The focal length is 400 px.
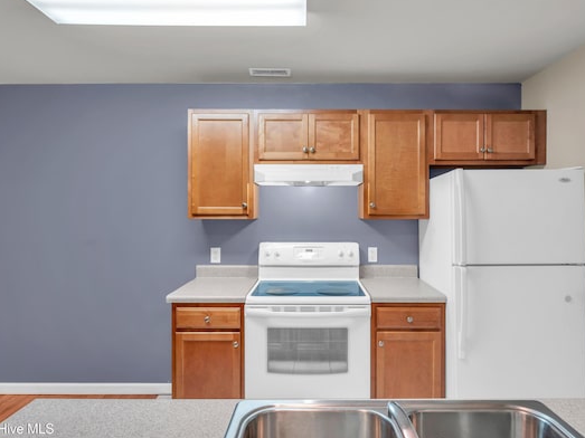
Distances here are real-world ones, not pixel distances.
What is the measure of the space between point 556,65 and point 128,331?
11.9 feet

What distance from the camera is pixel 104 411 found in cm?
105

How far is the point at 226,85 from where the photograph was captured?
10.3ft

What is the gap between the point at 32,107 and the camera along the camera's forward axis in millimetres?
3218

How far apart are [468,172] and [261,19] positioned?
4.60 ft

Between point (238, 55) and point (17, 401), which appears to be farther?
point (17, 401)

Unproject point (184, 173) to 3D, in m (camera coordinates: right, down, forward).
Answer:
(-0.84, -0.36, 3.19)

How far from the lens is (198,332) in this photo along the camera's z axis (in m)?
2.51

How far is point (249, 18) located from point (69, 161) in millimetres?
1993

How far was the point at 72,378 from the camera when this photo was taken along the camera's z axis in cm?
323

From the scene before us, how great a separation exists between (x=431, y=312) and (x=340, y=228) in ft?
3.19

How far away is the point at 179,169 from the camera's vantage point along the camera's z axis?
3195 mm

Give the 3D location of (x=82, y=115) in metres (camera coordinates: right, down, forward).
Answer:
(-1.63, -0.81, 3.21)

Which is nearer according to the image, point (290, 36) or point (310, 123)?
point (290, 36)

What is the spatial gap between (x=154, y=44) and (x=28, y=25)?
2.11ft

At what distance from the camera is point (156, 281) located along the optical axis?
3.21m

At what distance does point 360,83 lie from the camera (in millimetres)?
3073

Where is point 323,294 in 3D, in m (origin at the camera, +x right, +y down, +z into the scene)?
(0.20, 0.48, 2.55)

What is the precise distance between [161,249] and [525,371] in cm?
260

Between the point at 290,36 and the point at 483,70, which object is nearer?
the point at 290,36

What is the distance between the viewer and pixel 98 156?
10.5 feet
